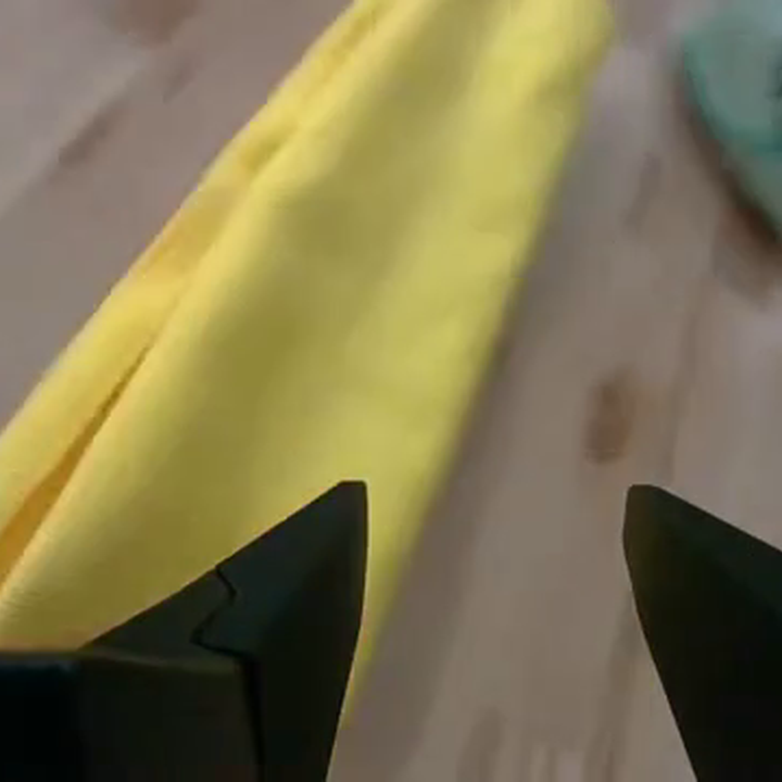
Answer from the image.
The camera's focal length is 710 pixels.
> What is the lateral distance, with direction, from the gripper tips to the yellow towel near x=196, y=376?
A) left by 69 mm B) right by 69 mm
A) left by 69 mm
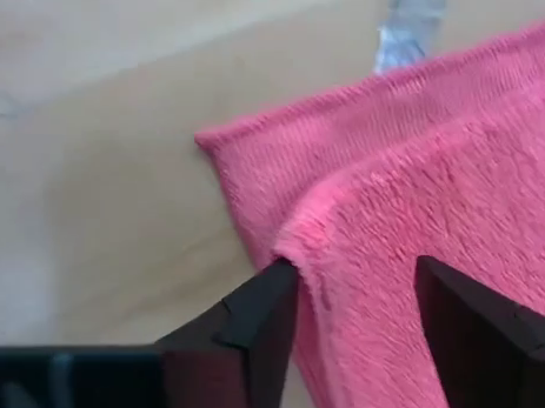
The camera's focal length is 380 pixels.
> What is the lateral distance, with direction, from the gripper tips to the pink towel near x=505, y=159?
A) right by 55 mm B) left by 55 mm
A) right by 55 mm
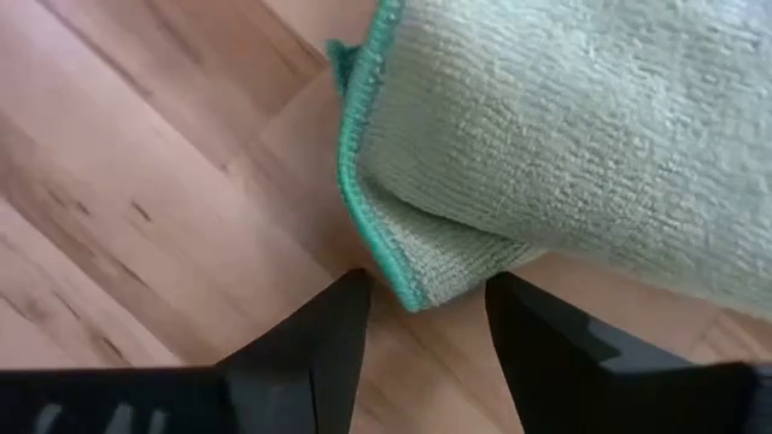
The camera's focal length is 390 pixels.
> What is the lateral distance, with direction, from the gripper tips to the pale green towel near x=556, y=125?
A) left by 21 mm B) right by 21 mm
B) right by 21 mm
